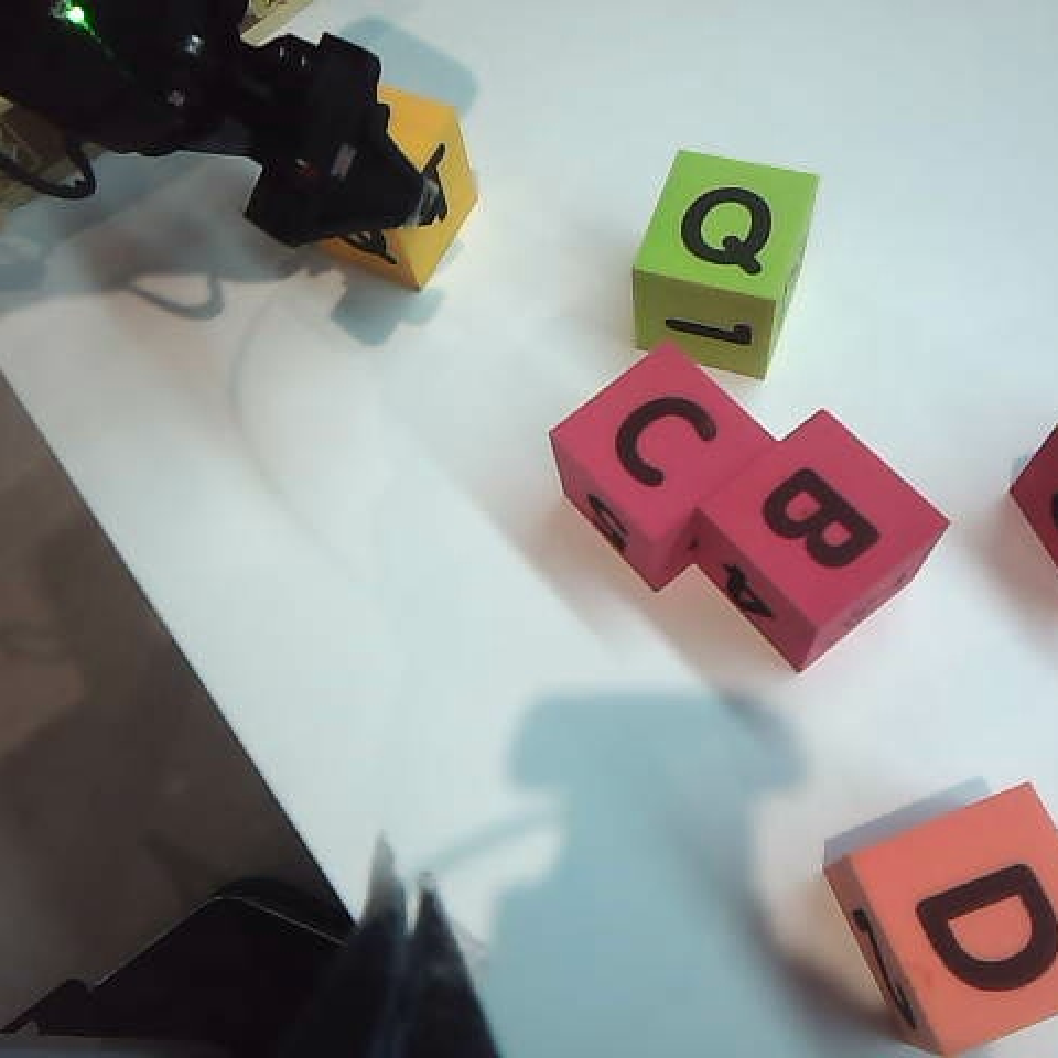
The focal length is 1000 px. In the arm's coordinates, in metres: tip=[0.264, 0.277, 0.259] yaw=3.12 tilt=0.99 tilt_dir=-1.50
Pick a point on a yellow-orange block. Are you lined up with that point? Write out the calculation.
Yellow-orange block: at (424, 126)
Where the gripper would land, going straight down: (588, 972)
Offset right in the picture ≈ -0.051 m
Offset up in the picture ≈ 0.285 m
Picture right, in the arm's axes = (cos(yaw), sin(yaw)) = (cos(3.12), sin(3.12)) = (-1.000, 0.022)
Picture up, in the arm's axes = (-sin(yaw), cos(yaw)) = (-0.022, -1.000)
Move = offset right · picture right + offset up · picture up = -0.051 · (-1.000, 0.022) + 0.285 · (-0.022, -1.000) = (0.045, -0.286) m
New position = tip + move = (0.264, 0.277) + (0.045, -0.286) = (0.309, -0.009) m
Length of the move = √(0.045² + (-0.286)²) = 0.290 m
Lined up (within 0.02 m)? 0.290 ≥ 0.02, so no
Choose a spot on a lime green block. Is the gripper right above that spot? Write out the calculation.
Lime green block: at (717, 265)
Where the gripper would land, going straight down: (588, 972)
Offset right in the picture ≈ 0.051 m
Offset up in the picture ≈ 0.214 m
Picture right, in the arm's axes = (cos(yaw), sin(yaw)) = (cos(3.12), sin(3.12)) = (-1.000, 0.022)
Picture up, in the arm's axes = (-sin(yaw), cos(yaw)) = (-0.022, -1.000)
Move = offset right · picture right + offset up · picture up = 0.051 · (-1.000, 0.022) + 0.214 · (-0.022, -1.000) = (-0.056, -0.213) m
New position = tip + move = (0.264, 0.277) + (-0.056, -0.213) = (0.208, 0.064) m
Length of the move = √((-0.056)² + (-0.213)²) = 0.220 m
Lined up (within 0.02 m)? 0.220 ≥ 0.02, so no
